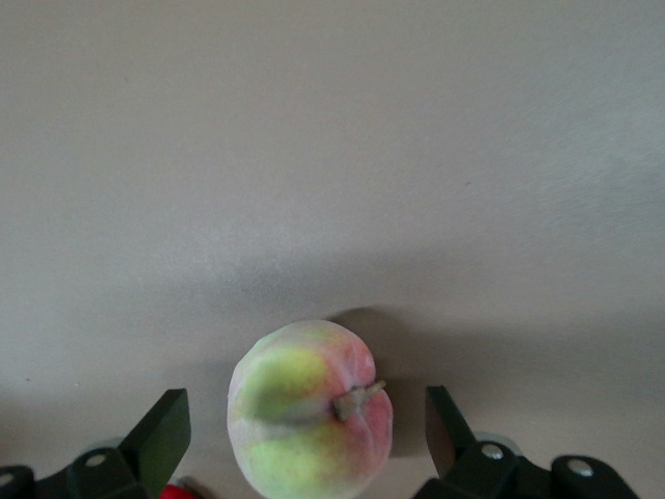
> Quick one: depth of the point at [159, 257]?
It's about 255 millimetres away.
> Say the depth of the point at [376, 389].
It's about 184 millimetres away.
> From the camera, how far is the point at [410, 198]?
I'd say 203 millimetres.
